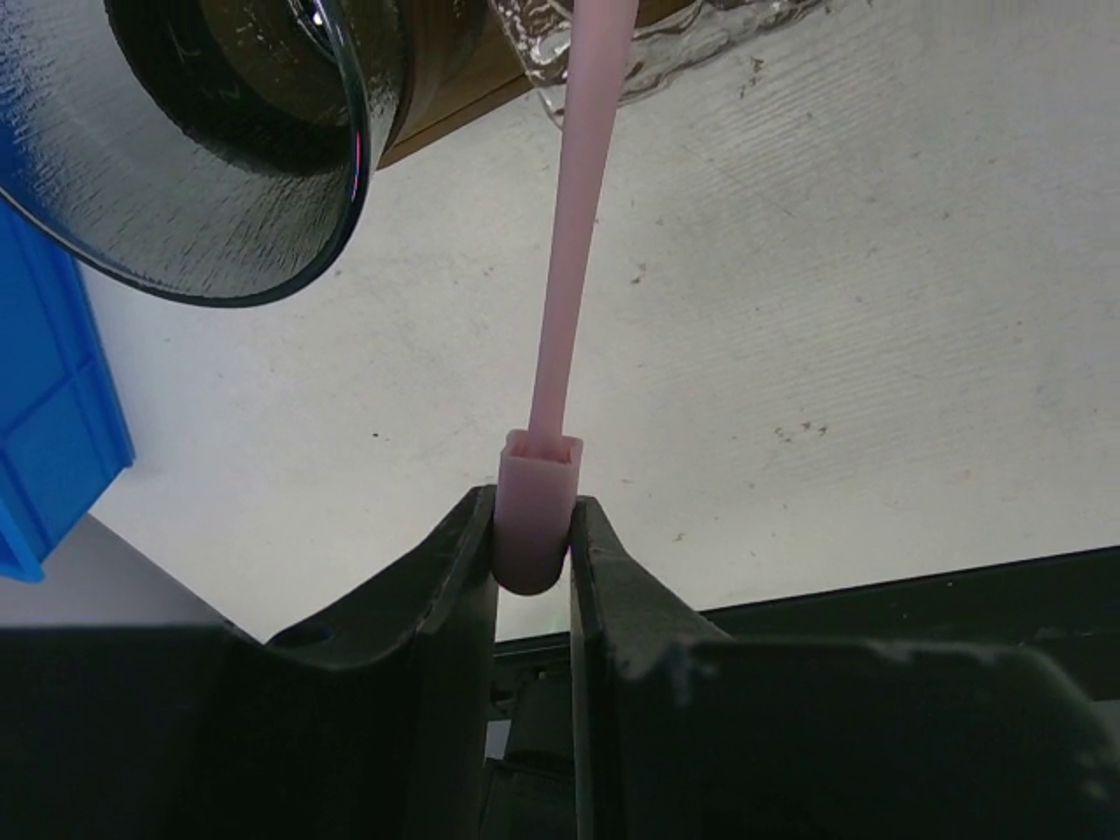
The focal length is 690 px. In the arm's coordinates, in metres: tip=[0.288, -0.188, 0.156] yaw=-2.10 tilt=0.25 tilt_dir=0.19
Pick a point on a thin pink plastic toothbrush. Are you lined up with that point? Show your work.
Thin pink plastic toothbrush: at (538, 471)
Spot straight below the gripper: (612, 230)
Offset right in the image: about 0.005 m (measured parallel to the ground, though from here the point appears left of the landing spot)
Offset up in the image: about 0.027 m (measured parallel to the ground, though from here the point appears below the landing spot)
Image right, in the arm's axes = (cos(yaw), sin(yaw)) = (cos(-2.10), sin(-2.10)) = (-0.505, -0.863)
Image up, in the arm's axes = (-sin(yaw), cos(yaw)) = (0.863, -0.505)
Move = offset right * image right + offset up * image up = 0.005 * (-0.505, -0.863) + 0.027 * (0.863, -0.505) = (0.021, -0.018) m
New position = tip + move = (0.288, -0.188) + (0.021, -0.018) = (0.309, -0.206) m
Length of the move = sqrt(0.021^2 + (-0.018)^2) = 0.028 m
Lined up (within 0.02 m)? 0.028 >= 0.02, so no
